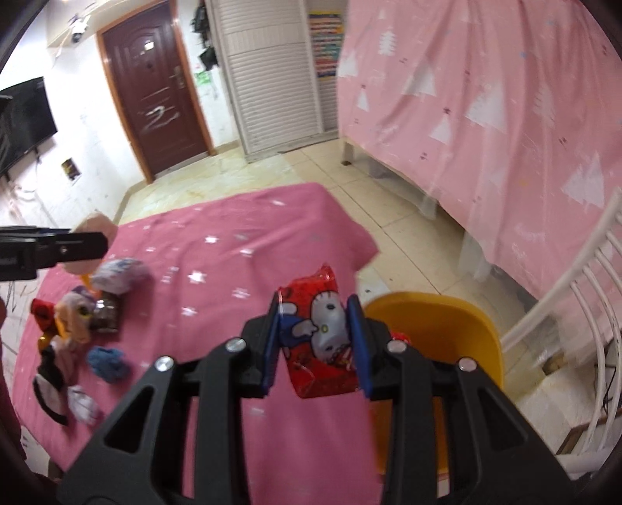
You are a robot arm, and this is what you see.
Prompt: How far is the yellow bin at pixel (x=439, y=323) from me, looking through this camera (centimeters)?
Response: Looks like 29.3 centimeters.

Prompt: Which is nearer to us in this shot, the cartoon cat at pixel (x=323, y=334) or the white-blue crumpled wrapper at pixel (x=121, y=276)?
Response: I'd say the cartoon cat.

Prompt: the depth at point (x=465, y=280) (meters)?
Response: The camera is 0.977 meters from point (x=465, y=280).

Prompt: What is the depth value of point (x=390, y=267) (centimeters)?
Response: It's 110.3 centimeters away.

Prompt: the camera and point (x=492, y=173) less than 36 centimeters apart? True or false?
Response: False.

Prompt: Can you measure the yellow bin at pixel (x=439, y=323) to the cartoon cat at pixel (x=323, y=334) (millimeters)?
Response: approx 269 millimeters

